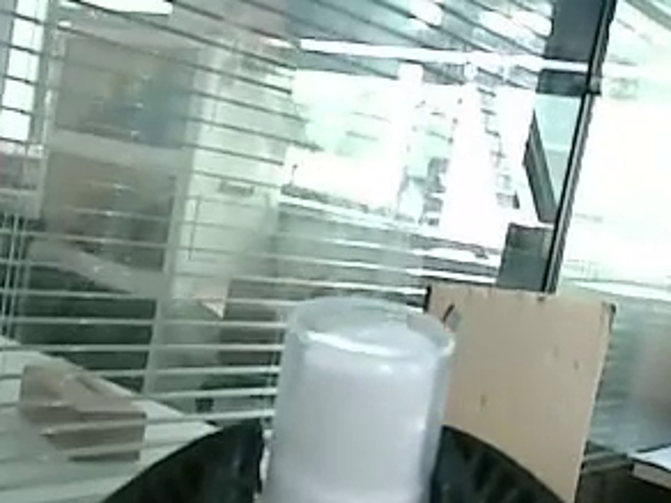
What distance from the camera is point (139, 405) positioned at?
0.841m

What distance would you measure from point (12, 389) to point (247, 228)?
0.240 metres

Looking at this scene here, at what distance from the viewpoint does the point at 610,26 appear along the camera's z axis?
1.226 m

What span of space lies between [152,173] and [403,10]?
1.016ft

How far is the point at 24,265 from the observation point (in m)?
0.753

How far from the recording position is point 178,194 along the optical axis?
83.6 centimetres

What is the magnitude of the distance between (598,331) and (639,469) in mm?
318

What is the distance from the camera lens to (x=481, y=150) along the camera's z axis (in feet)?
3.594

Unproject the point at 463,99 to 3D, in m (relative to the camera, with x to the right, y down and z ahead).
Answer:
(0.131, -0.155, 1.061)

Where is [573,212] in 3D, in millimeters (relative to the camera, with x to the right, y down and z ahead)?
(286, -47, 1237)

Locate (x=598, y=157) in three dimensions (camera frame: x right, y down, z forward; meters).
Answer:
(0.321, -0.115, 1.257)

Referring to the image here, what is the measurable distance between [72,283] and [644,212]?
85.3cm

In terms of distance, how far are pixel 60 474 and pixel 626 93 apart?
0.828 meters

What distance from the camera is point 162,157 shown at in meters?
0.820

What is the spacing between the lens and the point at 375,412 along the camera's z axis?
122mm

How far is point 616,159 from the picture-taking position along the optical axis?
1293mm

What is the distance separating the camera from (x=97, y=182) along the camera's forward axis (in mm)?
785

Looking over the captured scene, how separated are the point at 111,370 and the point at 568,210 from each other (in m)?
0.631
